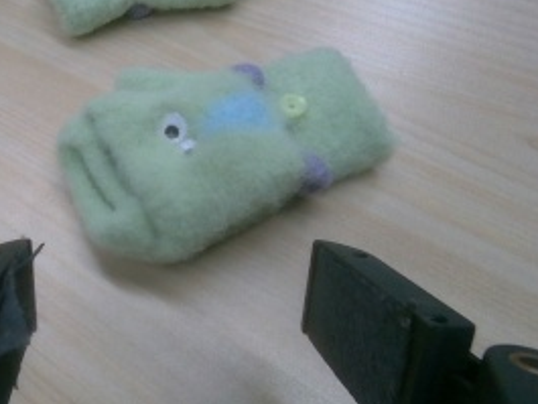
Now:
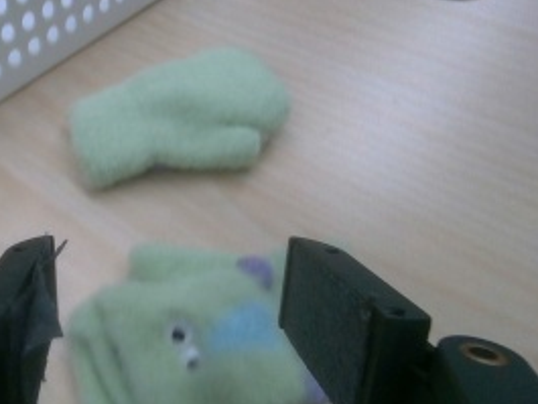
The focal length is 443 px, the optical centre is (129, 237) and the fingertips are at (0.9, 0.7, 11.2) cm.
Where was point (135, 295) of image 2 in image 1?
[124, 98]
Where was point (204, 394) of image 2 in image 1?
[202, 167]
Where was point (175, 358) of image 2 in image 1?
[170, 148]
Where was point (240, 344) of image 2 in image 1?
[235, 124]
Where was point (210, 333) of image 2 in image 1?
[204, 118]
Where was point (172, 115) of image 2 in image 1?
out of view
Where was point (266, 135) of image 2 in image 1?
out of view
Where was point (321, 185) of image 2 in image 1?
[307, 15]
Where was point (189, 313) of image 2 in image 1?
[181, 103]
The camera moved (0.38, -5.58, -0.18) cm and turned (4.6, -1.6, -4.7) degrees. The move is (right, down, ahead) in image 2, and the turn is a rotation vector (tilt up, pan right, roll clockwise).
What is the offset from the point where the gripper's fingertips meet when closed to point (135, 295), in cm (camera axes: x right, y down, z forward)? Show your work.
In image 1: (124, 98)
Lens distortion: small
With the camera's turn undone = (124, 98) rotated by (-4.6, 1.6, 4.7) degrees = (146, 137)
Shift in y = 137 - 295 = -158 px
Pixels from centre = 137 - 237 = -100 px
Depth = (focal length × move down - pixels from centre × move ahead) / shift = (443 × (-5.58) - (-100) × (-0.18)) / (-158) = (-2471.94 - 18) / (-158) = -2489.94 / (-158) = 15.8 cm
Right of the camera = (x - centre x) × depth / focal length = (135 - 129) × 15.8 / 443 = 0.2 cm
Down from the camera = (y - centre y) × depth / focal length = (295 - 237) × 15.8 / 443 = 2.1 cm
Offset = (right, down, depth) - fingertips = (0.2, 2.1, 15.8) - (0.9, 0.7, 11.2) = (-0.7, 1.4, 4.6) cm
Is that point where the fingertips would close? no
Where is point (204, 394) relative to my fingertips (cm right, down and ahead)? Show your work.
In image 1: (202, 167)
Lens distortion: small
With the camera's turn undone = (202, 167) rotated by (-4.6, 1.6, 4.7) degrees = (218, 209)
Shift in y = 209 - 394 = -185 px
Pixels from centre = 209 - 237 = -28 px
Depth = (focal length × move down - pixels from centre × move ahead) / shift = (443 × (-5.58) - (-28) × (-0.18)) / (-185) = (-2471.94 - 5.04) / (-185) = -2476.98 / (-185) = 13.4 cm
Right of the camera = (x - centre x) × depth / focal length = (204 - 129) × 13.4 / 443 = 2.3 cm
Down from the camera = (y - centre y) × depth / focal length = (394 - 237) × 13.4 / 443 = 4.7 cm
Offset = (right, down, depth) - fingertips = (2.3, 4.7, 13.4) - (0.9, 0.7, 11.2) = (1.4, 4.0, 2.2) cm
Is that point where the fingertips would close? no
